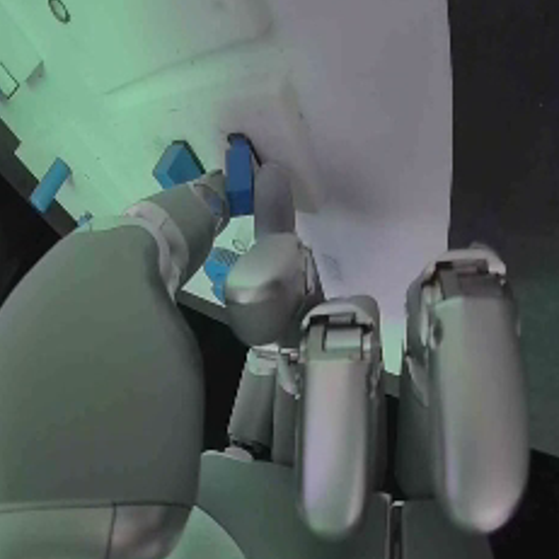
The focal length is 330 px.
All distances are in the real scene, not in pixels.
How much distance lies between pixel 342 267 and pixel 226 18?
120 mm

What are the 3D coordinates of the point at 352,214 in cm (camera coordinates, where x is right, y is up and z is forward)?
(3.3, 2.3, 14.4)

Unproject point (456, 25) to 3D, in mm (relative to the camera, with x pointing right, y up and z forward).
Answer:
(50, 52, 71)

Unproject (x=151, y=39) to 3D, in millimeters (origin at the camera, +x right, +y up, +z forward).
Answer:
(-45, 72, 102)

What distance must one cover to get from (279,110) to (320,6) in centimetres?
3.4

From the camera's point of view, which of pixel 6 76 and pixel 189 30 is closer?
pixel 189 30

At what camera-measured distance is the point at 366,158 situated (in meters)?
0.118

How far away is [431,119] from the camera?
0.313 ft

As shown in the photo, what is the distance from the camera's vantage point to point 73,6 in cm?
9.8

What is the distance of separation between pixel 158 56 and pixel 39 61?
0.363ft

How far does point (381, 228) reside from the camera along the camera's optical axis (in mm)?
143

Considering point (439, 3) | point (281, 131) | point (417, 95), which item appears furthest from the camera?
point (281, 131)

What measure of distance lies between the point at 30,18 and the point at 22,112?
0.137 metres

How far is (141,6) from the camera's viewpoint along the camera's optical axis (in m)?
0.091

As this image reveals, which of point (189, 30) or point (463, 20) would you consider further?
point (189, 30)

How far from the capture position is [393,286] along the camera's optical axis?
0.561ft

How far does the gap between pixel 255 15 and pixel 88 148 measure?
0.183m

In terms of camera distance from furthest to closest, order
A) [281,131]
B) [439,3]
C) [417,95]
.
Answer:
1. [281,131]
2. [417,95]
3. [439,3]

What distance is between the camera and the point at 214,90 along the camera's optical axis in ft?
0.383

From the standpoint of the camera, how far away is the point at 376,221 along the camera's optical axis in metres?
0.141

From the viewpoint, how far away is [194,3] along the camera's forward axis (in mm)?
86

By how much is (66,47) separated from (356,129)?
146 mm

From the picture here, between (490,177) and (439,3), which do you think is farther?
(490,177)
